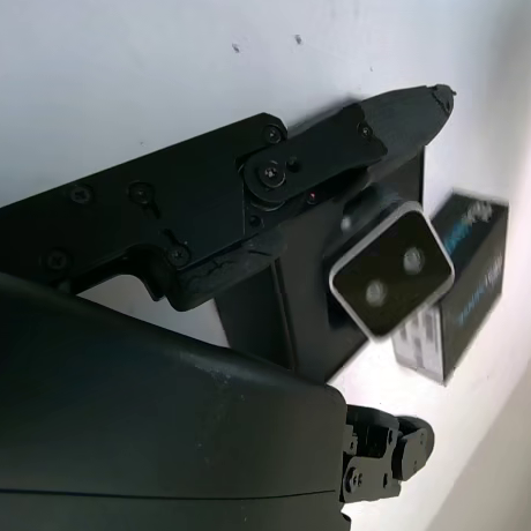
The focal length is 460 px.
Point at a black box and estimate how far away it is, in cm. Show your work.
Position in the image: (429, 344)
Edges: (426, 374), (485, 200)
Span in pixels = sqrt((485 - 426)**2 + (374 - 200)**2) = 184 px
Actual span ~ 12.2 cm
Distance from the camera = focal length * actual span / span in pixels = 460 * 12.2 / 184 = 30.5 cm
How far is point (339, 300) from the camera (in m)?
0.155
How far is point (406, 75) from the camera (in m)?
0.220
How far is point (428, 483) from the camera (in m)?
0.536
